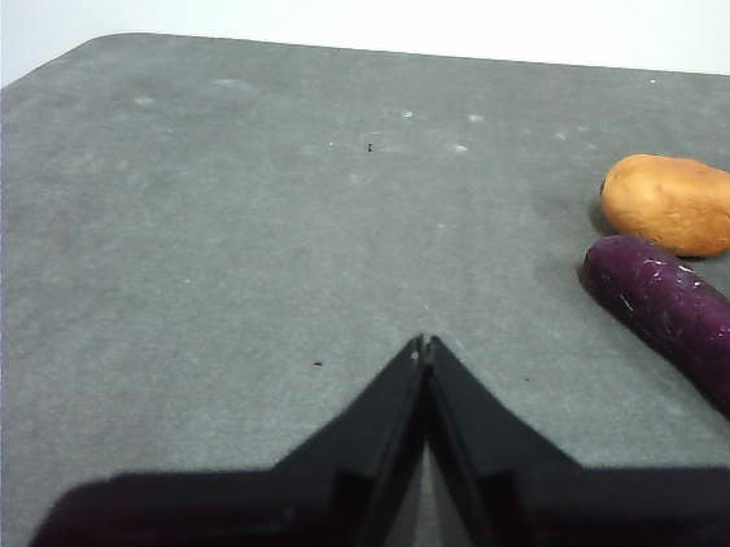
The left-right offset of the potato with respect to the end effector is 15 centimetres right.
Relative to the end effector, the eggplant falls on the right.
Looking through the camera, the eggplant is about 28 centimetres away.
